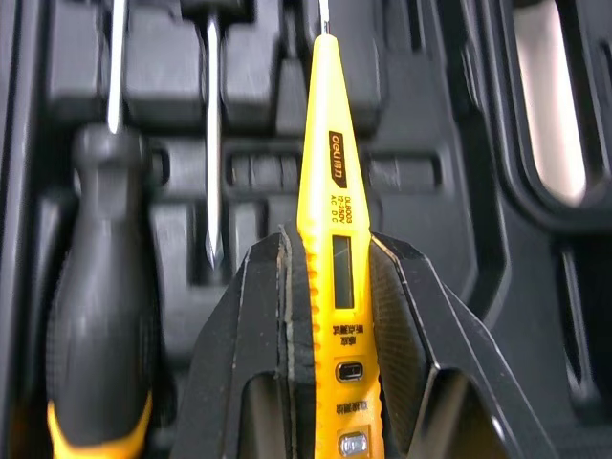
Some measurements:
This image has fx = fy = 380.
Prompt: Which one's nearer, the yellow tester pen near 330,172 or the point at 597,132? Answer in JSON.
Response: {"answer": "yellow tester pen near 330,172"}

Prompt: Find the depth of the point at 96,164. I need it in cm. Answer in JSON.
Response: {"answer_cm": 9.8}

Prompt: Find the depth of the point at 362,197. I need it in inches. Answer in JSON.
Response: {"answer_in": 3.9}

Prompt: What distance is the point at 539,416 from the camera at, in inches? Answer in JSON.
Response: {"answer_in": 4.8}

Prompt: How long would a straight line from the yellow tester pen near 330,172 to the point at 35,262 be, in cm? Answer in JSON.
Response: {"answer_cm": 7.8}

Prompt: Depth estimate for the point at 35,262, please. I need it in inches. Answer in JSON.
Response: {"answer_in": 3.7}

